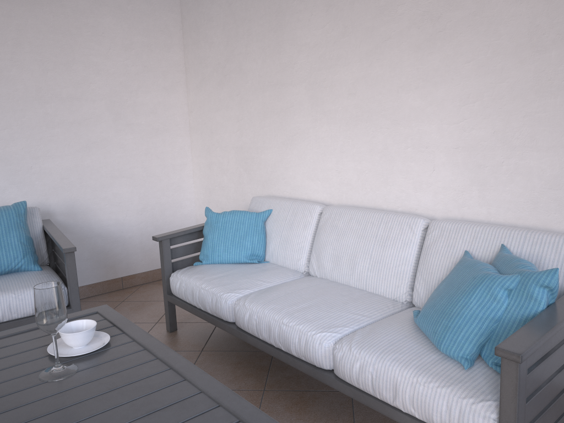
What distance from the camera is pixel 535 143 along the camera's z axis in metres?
1.95

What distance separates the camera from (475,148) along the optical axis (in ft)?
7.03

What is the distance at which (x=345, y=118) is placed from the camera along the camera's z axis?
2.71m

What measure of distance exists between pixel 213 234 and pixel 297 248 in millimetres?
530

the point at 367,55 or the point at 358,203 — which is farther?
the point at 358,203

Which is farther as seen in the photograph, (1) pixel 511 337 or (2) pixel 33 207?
(2) pixel 33 207

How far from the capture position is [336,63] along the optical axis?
2.70 m

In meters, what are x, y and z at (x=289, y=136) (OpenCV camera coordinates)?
(0.05, -0.47, 3.09)

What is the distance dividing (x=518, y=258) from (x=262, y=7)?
2271 mm

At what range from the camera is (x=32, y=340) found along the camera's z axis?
177 centimetres

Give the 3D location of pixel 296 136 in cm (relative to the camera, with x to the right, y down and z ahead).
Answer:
(9, -47, 305)

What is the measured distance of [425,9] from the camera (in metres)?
2.24

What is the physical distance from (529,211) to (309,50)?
60.1 inches

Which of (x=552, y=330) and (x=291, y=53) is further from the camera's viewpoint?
(x=291, y=53)

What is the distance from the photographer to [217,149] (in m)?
3.77

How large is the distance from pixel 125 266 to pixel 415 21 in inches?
108

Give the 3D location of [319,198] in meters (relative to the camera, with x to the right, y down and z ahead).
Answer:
(0.23, -0.08, 2.96)

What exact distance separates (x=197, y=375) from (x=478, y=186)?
1.45m

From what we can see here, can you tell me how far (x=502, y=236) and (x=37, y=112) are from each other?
3001 millimetres

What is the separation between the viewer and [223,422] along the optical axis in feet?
4.01

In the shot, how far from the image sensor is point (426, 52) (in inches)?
89.2

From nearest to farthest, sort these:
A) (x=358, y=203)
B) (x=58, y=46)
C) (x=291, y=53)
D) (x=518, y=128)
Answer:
(x=518, y=128) < (x=358, y=203) < (x=291, y=53) < (x=58, y=46)

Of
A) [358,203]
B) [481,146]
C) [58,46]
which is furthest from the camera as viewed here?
[58,46]
